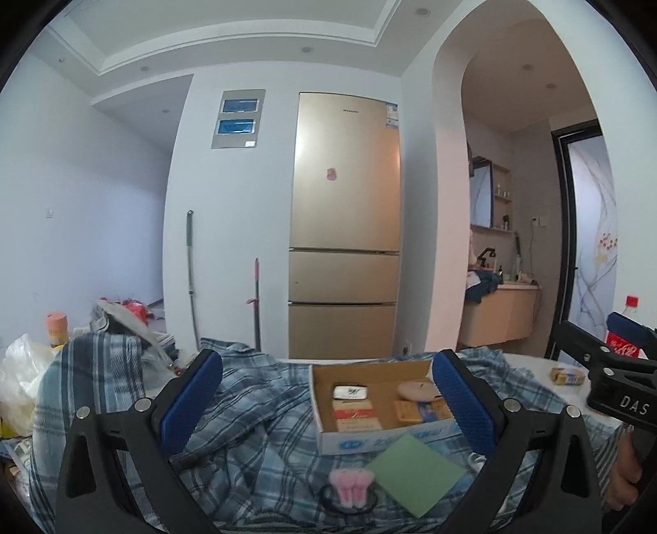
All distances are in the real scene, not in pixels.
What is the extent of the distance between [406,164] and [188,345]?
2.067 meters

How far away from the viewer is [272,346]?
1.690 metres

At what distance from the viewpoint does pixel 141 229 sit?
2657mm

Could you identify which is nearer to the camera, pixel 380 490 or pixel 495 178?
pixel 380 490

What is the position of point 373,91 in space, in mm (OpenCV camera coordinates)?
(354, -1457, 1567)

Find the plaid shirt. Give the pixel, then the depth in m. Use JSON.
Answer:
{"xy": [263, 407], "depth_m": 0.312}

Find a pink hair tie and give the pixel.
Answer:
(351,485)

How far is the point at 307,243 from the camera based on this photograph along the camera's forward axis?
1.132 metres

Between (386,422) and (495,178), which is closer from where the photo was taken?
(386,422)

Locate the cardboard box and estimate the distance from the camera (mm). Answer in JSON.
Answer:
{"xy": [382, 405], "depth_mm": 361}

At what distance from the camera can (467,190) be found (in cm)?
128.3

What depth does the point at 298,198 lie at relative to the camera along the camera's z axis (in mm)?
1102

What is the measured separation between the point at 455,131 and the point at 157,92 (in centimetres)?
257.0

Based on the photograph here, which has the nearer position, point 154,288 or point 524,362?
point 524,362

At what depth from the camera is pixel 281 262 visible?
1.632m

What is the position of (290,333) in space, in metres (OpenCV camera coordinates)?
(-0.178, 0.267, 1.172)

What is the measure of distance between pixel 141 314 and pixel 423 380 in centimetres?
299.8

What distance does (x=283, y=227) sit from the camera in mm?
1607

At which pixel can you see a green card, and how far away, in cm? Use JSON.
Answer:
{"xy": [415, 468], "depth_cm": 19.7}

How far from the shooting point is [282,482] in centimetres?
19.0

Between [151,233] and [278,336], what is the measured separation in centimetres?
267.5
